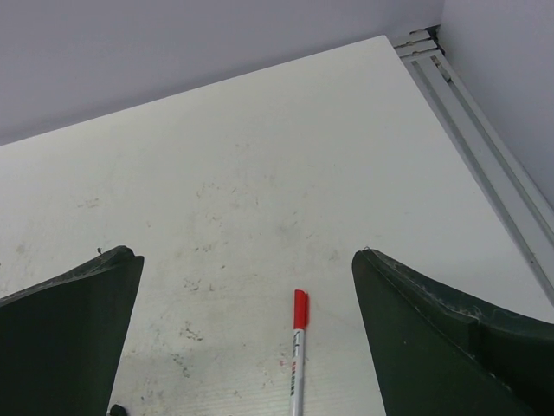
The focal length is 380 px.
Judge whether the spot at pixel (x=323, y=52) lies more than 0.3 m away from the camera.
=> Yes
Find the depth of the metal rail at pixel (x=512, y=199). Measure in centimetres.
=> I'd estimate 43.3 cm.
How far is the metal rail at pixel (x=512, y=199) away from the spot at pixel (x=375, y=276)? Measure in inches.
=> About 15.2 in.
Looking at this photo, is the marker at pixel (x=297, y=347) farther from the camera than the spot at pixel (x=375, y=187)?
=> No
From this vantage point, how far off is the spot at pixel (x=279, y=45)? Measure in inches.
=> 24.7 in from the camera.
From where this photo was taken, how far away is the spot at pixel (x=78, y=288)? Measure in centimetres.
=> The spot at pixel (x=78, y=288) sits about 9.5 cm away.
